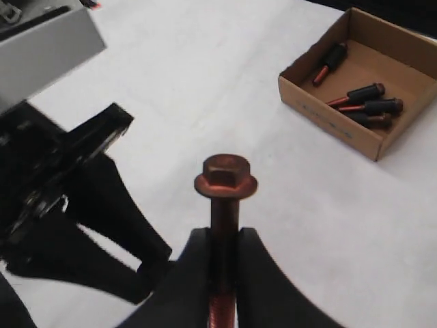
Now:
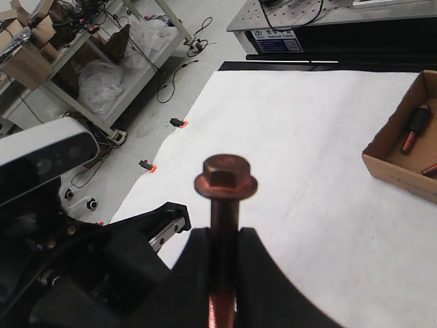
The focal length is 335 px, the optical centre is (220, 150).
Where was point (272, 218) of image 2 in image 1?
[179, 126]
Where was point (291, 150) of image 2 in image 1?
[211, 62]
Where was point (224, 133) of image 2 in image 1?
[141, 29]
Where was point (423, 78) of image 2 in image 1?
[349, 16]
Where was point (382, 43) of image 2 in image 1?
out of view
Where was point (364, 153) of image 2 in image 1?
[281, 75]
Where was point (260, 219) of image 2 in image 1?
[167, 125]
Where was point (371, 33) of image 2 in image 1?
out of view
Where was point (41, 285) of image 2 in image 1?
moved
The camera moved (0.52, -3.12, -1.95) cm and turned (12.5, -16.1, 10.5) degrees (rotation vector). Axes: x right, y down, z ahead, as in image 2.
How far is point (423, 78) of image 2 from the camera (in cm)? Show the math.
Match in image 1: (349, 16)
Lens distortion: small
Corrected for the turn = (349, 16) rotated by (-12.5, 16.1, -10.5) degrees = (434, 51)
Parallax in y = 51 − 78 = -27 px
Pixels from centre = 51 − 150 = -99 px
Depth = (focal length × move down − pixels from centre × move ahead) / parallax = (335 × (-3.12) − (-99) × (-1.95)) / (-27) = (-1045.2 − 193.05) / (-27) = -1238.25 / (-27) = 45.9 cm
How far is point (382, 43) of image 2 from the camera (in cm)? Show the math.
Match in image 1: out of view, so can't triangulate
Depth by eye ≈ 58.7 cm
